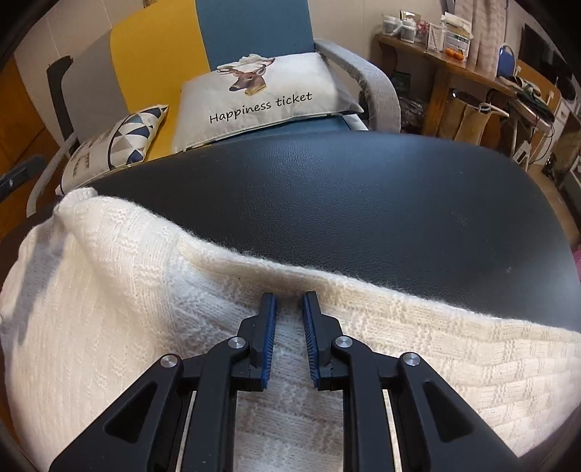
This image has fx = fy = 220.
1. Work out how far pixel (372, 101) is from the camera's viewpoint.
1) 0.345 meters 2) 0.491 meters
1
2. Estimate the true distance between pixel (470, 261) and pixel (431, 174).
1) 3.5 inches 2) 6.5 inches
1
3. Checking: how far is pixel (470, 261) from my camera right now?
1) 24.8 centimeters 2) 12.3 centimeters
2
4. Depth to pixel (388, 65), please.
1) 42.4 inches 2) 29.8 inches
2
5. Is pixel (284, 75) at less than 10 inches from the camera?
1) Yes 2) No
2
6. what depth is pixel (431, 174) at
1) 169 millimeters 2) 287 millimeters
1
